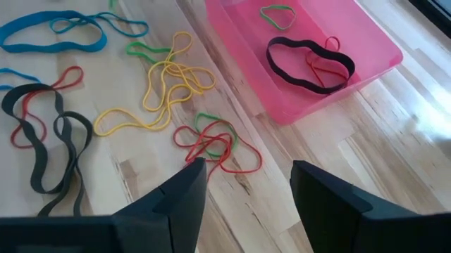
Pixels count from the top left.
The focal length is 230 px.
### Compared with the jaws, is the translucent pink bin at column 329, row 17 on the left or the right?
right

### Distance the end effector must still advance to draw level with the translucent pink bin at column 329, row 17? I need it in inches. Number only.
13.2

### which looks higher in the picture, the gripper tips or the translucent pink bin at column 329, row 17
the translucent pink bin at column 329, row 17

